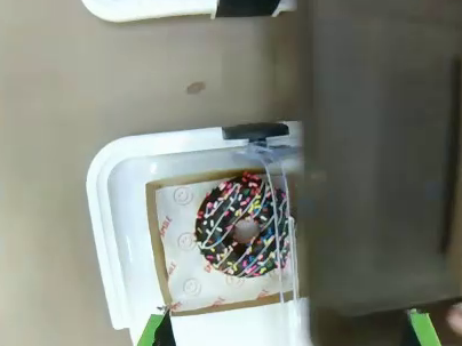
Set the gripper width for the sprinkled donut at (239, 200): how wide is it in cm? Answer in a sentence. It's about 8 centimeters across.
